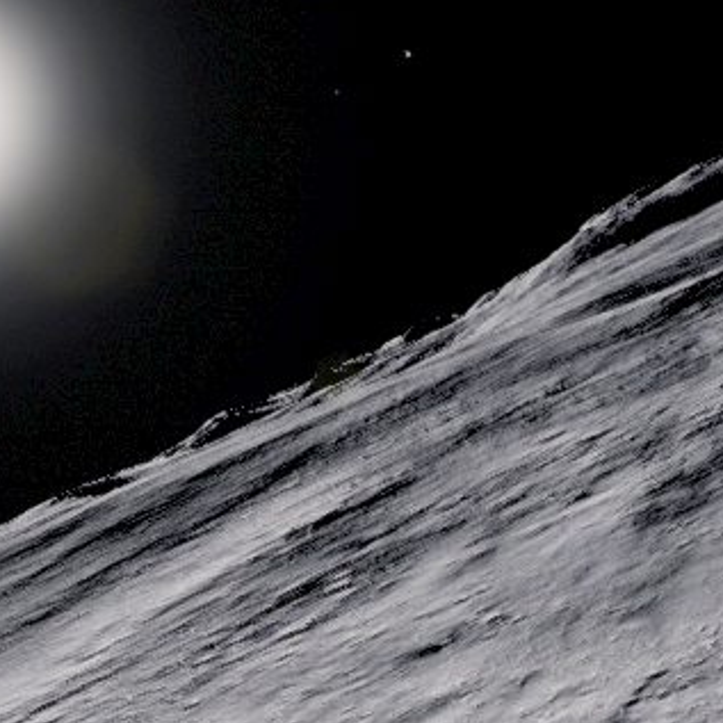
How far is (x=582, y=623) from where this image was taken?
38.0 ft

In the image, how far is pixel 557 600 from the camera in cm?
1299

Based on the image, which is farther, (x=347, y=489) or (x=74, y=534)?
(x=74, y=534)

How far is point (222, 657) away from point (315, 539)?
403 inches

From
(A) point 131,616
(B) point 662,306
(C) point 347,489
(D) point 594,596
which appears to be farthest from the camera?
(B) point 662,306

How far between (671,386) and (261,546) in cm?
1886

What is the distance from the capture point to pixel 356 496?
33.8 metres

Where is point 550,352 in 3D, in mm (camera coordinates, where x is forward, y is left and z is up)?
(48693, -12989, 362)

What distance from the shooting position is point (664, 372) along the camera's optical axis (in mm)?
29099

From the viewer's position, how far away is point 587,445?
78.5 ft

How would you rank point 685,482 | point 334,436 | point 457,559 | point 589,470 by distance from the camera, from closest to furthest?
point 685,482 → point 457,559 → point 589,470 → point 334,436

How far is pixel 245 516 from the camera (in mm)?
42493

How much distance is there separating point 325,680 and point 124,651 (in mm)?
13425

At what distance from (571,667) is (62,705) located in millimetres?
16972

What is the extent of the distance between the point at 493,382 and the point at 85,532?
3874 cm

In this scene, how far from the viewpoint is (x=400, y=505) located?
28150mm

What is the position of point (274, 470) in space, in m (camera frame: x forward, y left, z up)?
(53.47, 6.04, -8.30)

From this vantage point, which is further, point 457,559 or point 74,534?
point 74,534

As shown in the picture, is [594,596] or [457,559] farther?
[457,559]

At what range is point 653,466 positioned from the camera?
61.1ft

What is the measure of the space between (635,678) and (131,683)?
1594cm

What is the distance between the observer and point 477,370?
55589mm

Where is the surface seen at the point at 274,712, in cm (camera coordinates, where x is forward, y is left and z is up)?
(1362, 164, -683)
